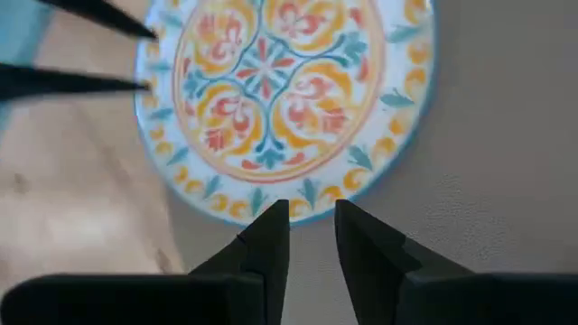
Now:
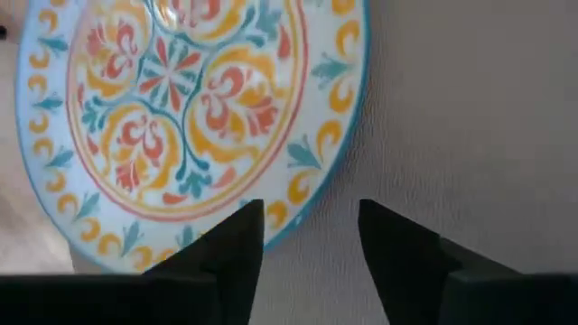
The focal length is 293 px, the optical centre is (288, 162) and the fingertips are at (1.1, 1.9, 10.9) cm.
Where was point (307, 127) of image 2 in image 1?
[367, 138]
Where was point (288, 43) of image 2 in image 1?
[367, 71]
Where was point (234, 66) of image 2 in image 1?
[320, 77]
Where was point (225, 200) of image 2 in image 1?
[292, 175]
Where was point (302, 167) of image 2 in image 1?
[358, 165]
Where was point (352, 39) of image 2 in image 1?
[418, 83]
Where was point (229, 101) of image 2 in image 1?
[310, 103]
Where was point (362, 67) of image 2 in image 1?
[420, 107]
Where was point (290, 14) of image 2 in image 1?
[373, 49]
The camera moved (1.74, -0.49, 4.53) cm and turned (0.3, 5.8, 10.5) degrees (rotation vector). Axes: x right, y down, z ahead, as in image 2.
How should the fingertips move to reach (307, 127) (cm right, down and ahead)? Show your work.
Match in image 1: (367, 138)
Lens distortion: small
With the camera's turn undone = (367, 138) rotated by (-0.3, -5.8, -10.5) degrees = (331, 129)
Parallax in x = 331 - 307 = 24 px
Pixels from centre = 331 - 288 = 43 px
Depth = (focal length * move right - pixels from centre * move ahead) / parallax = (293 * 1.74 - 43 * 4.53) / 24 = (509.82 - 194.79) / 24 = 315.03 / 24 = 13.1 cm
Right of the camera = (x - centre x) * depth / focal length = (307 - 288) * 13.1 / 293 = 0.8 cm
Down from the camera = (y - centre y) * depth / focal length = (127 - 162) * 13.1 / 293 = -1.6 cm
From the fingertips = (right, down, depth) - fingertips = (0.8, -1.6, 13.1) - (1.1, 1.9, 10.9) = (-0.3, -3.5, 2.2) cm
Is that point where the fingertips would close? no
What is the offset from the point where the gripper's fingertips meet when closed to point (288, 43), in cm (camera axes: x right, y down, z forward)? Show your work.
Match in image 1: (367, 71)
Lens distortion: small
With the camera's turn undone = (367, 71) rotated by (-0.3, -5.8, -10.5) degrees = (319, 64)
Parallax in x = 319 - 288 = 31 px
Pixels from centre = 319 - 288 = 31 px
Depth = (focal length * move right - pixels from centre * move ahead) / parallax = (293 * 1.74 - 31 * 4.53) / 31 = (509.82 - 140.43) / 31 = 369.39 / 31 = 11.9 cm
Right of the camera = (x - centre x) * depth / focal length = (288 - 288) * 11.9 / 293 = 0.0 cm
Down from the camera = (y - centre y) * depth / focal length = (43 - 162) * 11.9 / 293 = -4.8 cm
From the fingertips = (right, down, depth) - fingertips = (0.0, -4.8, 11.9) - (1.1, 1.9, 10.9) = (-1.1, -6.7, 1.0) cm
Is that point where the fingertips would close? no
